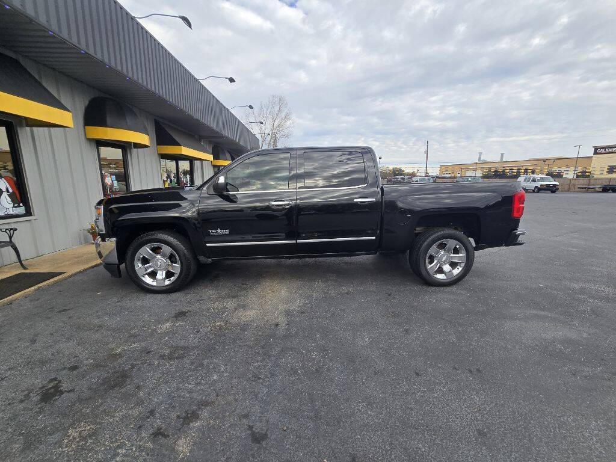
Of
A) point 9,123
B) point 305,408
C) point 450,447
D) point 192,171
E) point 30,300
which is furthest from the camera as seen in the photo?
point 192,171

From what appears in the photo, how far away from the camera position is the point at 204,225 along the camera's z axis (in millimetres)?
4051

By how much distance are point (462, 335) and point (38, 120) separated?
24.9 feet

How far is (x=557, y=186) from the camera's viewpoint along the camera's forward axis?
1224 inches

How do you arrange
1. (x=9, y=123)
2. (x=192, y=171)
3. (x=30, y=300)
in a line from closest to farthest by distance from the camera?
(x=30, y=300)
(x=9, y=123)
(x=192, y=171)

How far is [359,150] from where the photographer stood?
4.39 metres

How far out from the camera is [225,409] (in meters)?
2.07

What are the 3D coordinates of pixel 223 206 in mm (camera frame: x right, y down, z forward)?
(-1197, -345, 4035)

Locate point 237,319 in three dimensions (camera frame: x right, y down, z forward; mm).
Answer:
(-829, 1049, 3369)

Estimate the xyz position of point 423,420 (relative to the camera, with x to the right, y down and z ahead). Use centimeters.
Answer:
(79, 130, 195)

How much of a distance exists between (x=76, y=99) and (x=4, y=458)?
7833mm

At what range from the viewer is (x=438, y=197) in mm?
4191

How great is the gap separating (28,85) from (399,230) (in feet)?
22.4

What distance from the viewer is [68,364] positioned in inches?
102

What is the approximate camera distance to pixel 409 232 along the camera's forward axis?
4258 millimetres

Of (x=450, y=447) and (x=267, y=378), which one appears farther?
(x=267, y=378)

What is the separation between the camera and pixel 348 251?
4.32 metres

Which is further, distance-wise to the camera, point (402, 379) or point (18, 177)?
point (18, 177)

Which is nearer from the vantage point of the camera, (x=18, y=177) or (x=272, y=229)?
(x=272, y=229)

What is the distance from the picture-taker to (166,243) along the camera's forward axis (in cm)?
404

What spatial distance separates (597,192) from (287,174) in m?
42.5

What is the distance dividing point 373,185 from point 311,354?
2.57 meters

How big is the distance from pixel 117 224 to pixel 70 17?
13.2 ft
